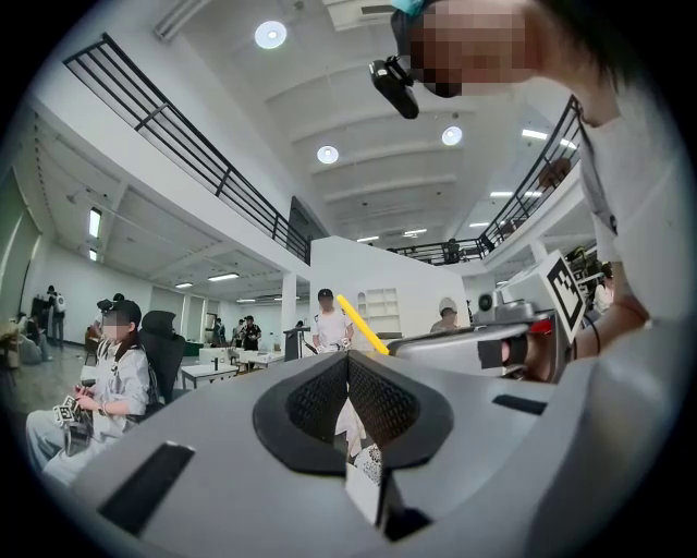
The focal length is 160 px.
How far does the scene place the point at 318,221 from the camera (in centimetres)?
578.3

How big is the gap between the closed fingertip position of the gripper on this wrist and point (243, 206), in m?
3.408

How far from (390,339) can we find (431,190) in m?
5.534

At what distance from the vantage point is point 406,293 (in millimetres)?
3628

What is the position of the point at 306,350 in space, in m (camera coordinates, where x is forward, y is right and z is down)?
(2.615, -0.675, 1.284)

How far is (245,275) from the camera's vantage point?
13.881ft

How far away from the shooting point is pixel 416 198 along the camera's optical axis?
578.7cm

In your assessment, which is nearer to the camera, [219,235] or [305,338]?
[219,235]

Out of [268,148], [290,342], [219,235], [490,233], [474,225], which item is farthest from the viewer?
[474,225]

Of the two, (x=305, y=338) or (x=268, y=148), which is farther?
(x=268, y=148)

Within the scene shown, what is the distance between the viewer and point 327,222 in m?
6.351

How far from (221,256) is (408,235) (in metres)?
7.790

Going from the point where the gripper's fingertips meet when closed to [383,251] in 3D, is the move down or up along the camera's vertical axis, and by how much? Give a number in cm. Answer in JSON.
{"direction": "up", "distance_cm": 67.5}

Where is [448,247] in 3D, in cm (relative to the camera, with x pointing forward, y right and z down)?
(540.2, 374.0, -100.9)

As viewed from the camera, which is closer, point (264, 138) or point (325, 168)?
point (264, 138)

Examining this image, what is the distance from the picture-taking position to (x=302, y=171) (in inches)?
179.37

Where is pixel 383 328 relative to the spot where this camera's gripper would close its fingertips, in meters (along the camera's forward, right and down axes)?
(3.365, 0.827, 1.125)

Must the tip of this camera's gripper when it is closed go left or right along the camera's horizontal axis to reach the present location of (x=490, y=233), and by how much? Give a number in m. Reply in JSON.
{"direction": "right", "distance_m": 4.765}

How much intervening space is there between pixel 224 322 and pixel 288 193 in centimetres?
553.9

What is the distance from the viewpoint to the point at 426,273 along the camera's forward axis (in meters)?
3.696

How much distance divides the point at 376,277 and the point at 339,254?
118.7 cm

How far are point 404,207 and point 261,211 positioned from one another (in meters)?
5.373

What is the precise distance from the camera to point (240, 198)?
252.3cm

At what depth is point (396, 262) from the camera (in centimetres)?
393.1

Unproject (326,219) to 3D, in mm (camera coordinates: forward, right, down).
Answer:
(6241, -785, -2204)

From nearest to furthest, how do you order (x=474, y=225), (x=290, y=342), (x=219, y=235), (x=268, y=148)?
1. (x=219, y=235)
2. (x=290, y=342)
3. (x=268, y=148)
4. (x=474, y=225)

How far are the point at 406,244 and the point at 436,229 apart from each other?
1.709 metres
